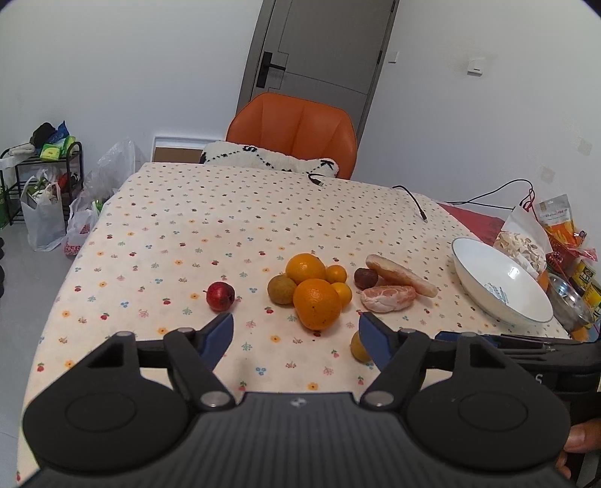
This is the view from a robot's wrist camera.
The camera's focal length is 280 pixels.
[INFO] the dark red fruit near (365, 279) depth: 28.9 cm
[INFO] additional distance the flowered tablecloth near (188, 225) beyond the small red fruit near (221, 295): 10.6 cm
[INFO] closer to viewer the white bowl near (500, 282) vs the brown round fruit near (282, 289): The brown round fruit
[INFO] the orange chair near (297, 131) compared to the spot at pixel (418, 410), nearer: The spot at pixel (418, 410)
[INFO] distance the dark red fruit near (365, 279) to the small red fruit near (221, 295): 15.2 cm
